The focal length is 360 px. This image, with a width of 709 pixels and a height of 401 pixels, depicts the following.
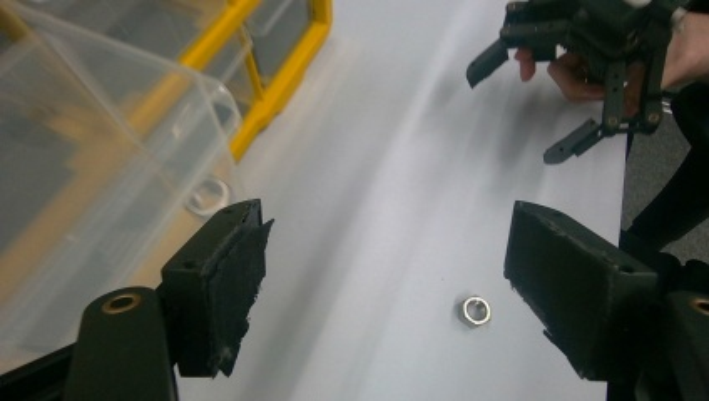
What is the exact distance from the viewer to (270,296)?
0.28 m

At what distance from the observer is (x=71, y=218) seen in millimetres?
178

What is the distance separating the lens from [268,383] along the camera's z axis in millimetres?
255

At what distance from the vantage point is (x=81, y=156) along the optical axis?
0.17 metres

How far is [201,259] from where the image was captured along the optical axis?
7.0 centimetres

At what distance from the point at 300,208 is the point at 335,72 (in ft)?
0.54

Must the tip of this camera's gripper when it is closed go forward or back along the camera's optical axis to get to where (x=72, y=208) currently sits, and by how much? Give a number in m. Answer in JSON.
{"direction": "forward", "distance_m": 0.062}

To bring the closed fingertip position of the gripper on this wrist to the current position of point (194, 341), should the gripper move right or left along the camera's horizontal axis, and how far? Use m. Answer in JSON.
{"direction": "left", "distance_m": 0.040}

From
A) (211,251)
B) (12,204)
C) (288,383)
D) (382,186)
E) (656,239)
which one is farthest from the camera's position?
(656,239)

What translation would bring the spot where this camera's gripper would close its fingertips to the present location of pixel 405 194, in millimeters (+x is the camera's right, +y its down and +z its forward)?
(36, -13, 212)

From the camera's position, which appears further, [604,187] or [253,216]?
[604,187]

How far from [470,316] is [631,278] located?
8.84 inches

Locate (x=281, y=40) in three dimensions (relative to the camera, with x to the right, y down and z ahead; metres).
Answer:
(-0.068, -0.149, 0.336)

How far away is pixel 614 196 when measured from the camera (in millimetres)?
329

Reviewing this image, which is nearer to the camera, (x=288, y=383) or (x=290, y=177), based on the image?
(x=288, y=383)

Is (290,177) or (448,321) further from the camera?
(290,177)

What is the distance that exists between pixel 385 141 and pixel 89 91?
0.800ft

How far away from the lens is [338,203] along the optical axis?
0.32 meters

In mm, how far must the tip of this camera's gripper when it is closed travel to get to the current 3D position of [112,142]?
149

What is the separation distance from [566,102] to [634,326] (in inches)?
14.71

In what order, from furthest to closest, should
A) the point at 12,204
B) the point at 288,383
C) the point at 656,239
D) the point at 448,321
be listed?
the point at 656,239, the point at 448,321, the point at 288,383, the point at 12,204

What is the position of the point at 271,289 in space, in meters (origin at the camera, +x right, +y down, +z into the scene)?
(-0.065, 0.070, 0.284)

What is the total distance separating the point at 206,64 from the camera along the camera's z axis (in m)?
0.24

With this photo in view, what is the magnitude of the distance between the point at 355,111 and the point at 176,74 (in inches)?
10.20

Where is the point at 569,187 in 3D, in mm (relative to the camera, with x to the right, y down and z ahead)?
(198, -12, 332)

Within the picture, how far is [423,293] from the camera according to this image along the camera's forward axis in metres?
0.29
